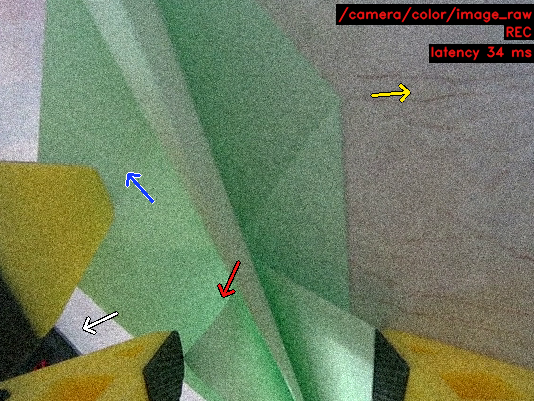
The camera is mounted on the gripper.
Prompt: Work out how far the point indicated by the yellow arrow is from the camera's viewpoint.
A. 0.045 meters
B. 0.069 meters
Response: B.

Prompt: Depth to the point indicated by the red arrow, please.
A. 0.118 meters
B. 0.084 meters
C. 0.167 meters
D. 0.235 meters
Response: A.

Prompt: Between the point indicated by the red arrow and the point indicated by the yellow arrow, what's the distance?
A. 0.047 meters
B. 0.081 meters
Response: B.

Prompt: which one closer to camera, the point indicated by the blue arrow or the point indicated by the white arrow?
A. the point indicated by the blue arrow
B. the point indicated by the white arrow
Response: A.

